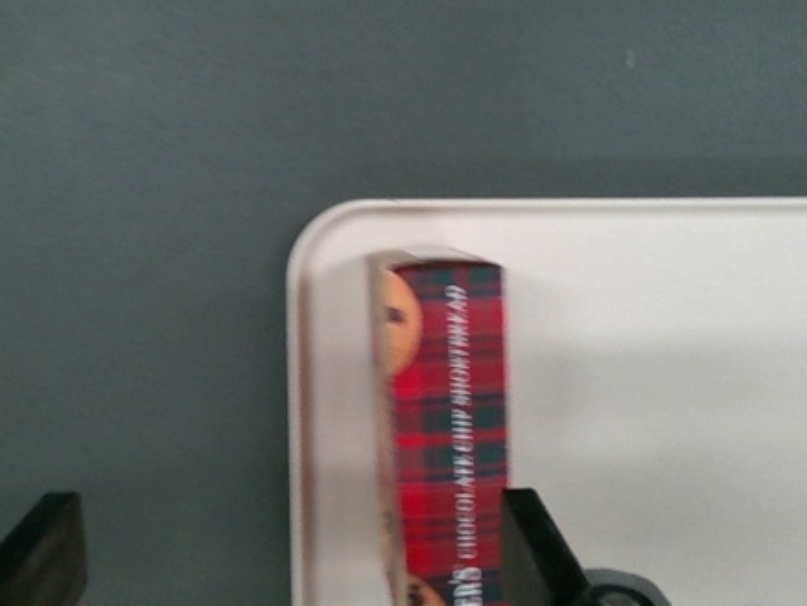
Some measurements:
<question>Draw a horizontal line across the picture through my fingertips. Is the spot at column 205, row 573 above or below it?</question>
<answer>below</answer>
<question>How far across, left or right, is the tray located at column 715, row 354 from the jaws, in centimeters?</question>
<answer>17.9 to the right</answer>
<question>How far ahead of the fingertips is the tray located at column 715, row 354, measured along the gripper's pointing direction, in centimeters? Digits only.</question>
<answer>14.8</answer>
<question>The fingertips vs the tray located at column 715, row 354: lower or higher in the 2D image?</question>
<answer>lower</answer>
